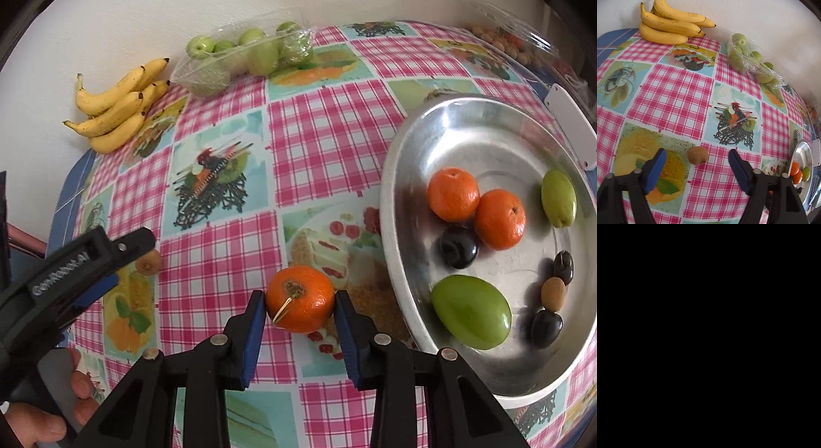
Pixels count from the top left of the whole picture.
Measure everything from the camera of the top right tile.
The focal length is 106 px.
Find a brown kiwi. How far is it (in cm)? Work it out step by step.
Position in the image: (697, 155)
Edges: (687, 157), (709, 154)
Size in the image = sqrt((709 - 687)**2 + (157 - 154)**2) = 22 px
Actual size ~ 2.7 cm
Depth = focal length * actual size / size in the image = 106 * 2.7 / 22 = 13.0 cm
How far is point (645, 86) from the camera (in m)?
0.163
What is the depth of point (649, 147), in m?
0.135
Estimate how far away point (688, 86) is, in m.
0.180
